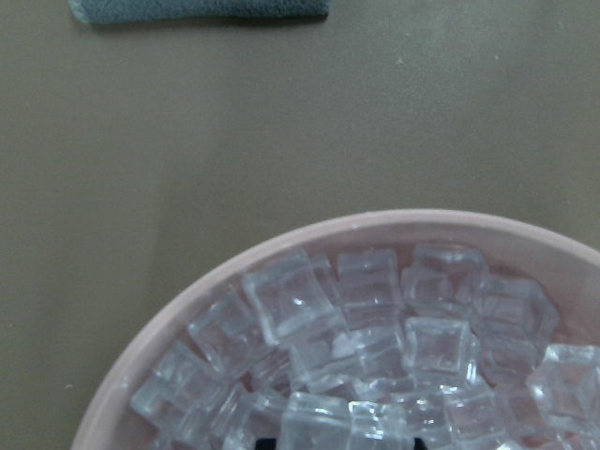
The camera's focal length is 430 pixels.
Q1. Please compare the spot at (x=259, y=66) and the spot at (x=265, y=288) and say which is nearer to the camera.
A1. the spot at (x=265, y=288)

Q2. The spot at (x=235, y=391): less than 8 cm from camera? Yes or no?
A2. no

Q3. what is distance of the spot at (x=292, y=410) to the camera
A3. 14.2 cm

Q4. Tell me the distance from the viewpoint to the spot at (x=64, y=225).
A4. 21.8 cm

